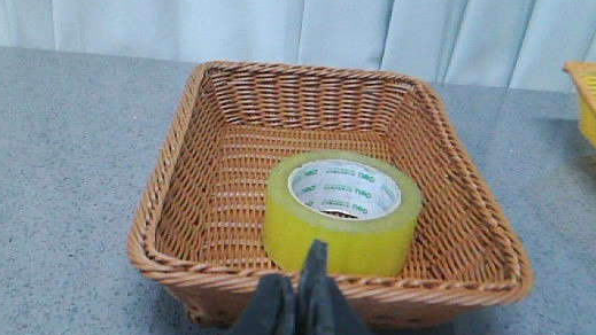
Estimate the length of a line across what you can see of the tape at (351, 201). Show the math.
Actual span: about 10.1 cm
Edges: (266, 207), (415, 217)
Apparent span = sqrt((415 - 266)^2 + (217 - 207)^2) = 149 px
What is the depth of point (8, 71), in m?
0.675
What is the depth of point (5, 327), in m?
0.347
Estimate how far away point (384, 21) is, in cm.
73.7
